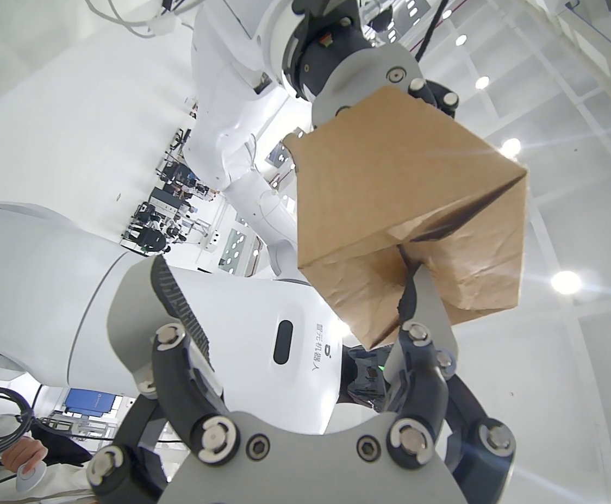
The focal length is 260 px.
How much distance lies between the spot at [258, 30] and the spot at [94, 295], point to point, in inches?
about 13.8 inches

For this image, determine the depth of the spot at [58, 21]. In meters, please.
about 0.261 meters

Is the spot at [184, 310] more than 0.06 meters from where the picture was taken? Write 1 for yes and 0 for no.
1

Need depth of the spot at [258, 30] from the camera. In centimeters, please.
about 19.2 centimeters

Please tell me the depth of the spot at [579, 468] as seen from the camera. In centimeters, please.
about 240.8 centimeters

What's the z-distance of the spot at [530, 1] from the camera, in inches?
about 177.2 inches

